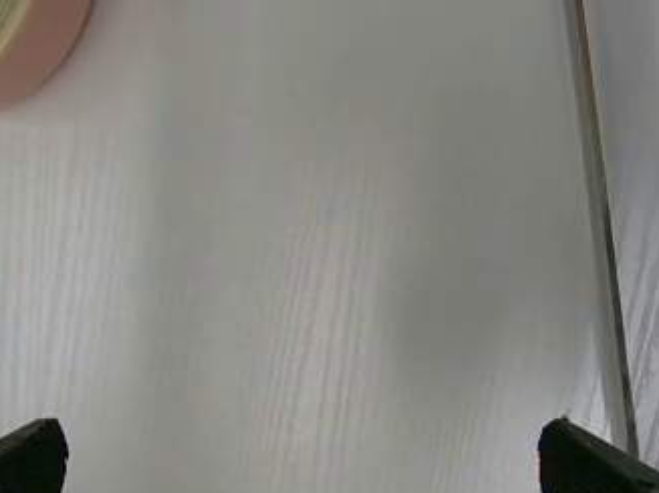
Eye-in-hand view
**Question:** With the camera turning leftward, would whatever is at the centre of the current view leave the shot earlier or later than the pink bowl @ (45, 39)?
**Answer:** Earlier.

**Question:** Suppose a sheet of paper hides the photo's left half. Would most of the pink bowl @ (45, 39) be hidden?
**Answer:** Yes.

